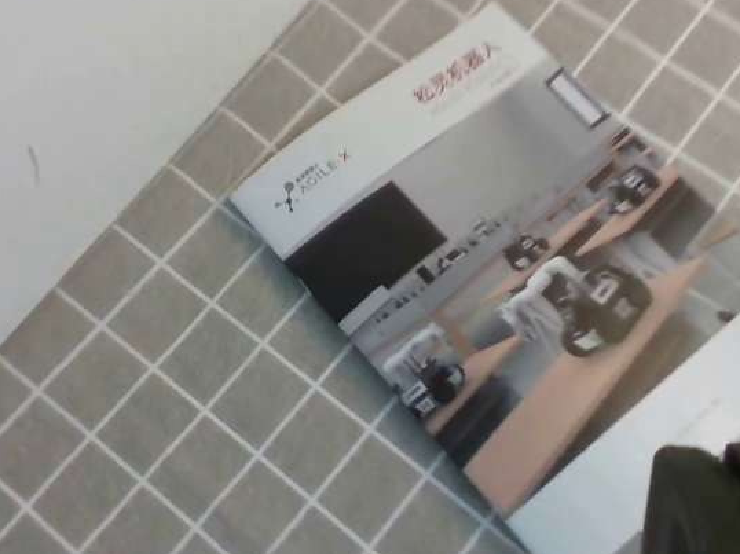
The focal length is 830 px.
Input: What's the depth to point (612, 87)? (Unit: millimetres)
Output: roughly 527 millimetres
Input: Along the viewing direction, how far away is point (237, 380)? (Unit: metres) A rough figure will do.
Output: roughly 0.48 metres
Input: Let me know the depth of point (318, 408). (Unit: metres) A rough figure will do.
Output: roughly 0.47 metres
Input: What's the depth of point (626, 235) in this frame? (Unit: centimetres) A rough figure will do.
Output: roughly 49 centimetres
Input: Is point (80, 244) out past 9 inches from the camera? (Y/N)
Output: Y
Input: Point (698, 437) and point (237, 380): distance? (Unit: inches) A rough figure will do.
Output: roughly 10 inches
